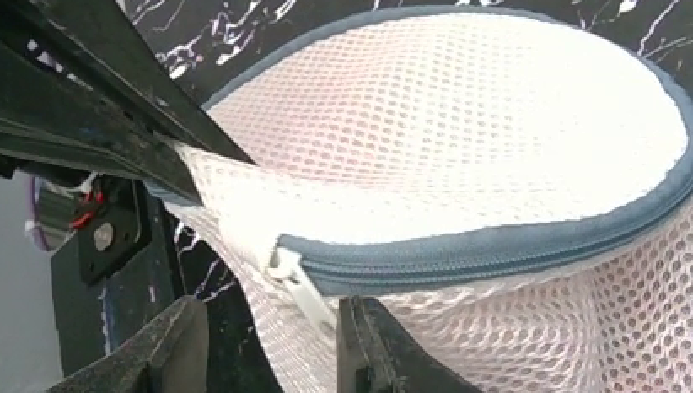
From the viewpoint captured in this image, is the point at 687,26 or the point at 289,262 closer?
the point at 289,262

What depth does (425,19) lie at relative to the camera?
0.26m

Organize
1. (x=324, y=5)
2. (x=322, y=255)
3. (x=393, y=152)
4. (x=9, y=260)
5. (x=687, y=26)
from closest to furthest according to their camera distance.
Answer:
(x=322, y=255) < (x=393, y=152) < (x=687, y=26) < (x=324, y=5) < (x=9, y=260)

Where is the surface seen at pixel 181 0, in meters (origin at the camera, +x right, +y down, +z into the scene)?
(-0.124, -0.146, 0.545)

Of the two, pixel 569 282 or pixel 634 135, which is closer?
pixel 569 282

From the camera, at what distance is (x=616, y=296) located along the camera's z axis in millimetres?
184

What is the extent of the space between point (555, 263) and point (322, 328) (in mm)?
51

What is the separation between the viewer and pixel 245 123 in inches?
8.77

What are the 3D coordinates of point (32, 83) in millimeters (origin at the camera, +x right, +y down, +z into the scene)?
(-66, -24, 152)

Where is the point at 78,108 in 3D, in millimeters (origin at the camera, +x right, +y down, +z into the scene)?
(-59, -19, 159)

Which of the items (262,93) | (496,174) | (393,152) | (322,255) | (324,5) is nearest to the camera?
(322,255)

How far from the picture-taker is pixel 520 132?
0.659ft

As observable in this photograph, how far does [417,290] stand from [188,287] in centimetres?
30.8

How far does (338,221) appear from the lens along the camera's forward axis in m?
0.15

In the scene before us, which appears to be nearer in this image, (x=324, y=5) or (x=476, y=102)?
(x=476, y=102)

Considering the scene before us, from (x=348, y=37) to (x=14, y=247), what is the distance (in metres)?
0.45

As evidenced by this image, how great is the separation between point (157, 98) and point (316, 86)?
2.88 inches

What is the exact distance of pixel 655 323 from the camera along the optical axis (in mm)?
185

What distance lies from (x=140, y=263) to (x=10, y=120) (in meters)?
0.33

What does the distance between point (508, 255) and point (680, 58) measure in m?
0.18

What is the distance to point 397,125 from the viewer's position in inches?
8.44

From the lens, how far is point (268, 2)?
18.64 inches

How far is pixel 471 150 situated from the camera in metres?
0.20
